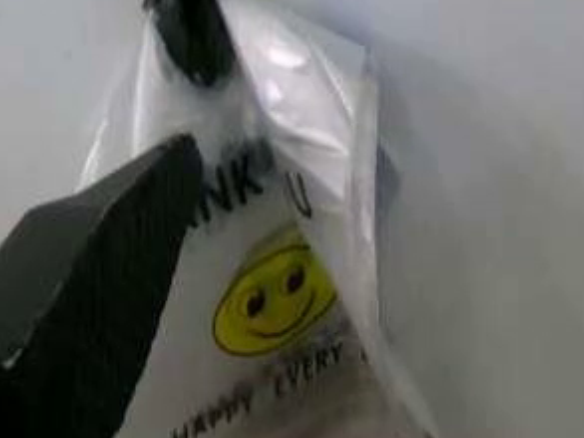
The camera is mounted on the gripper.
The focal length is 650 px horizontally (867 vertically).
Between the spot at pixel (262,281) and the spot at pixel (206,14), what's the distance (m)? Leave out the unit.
0.17
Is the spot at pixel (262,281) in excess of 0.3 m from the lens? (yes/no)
Yes
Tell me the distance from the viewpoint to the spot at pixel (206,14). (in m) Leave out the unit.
0.51
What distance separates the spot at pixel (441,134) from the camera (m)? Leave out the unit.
0.51
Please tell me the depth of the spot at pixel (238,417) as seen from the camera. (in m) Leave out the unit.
0.57
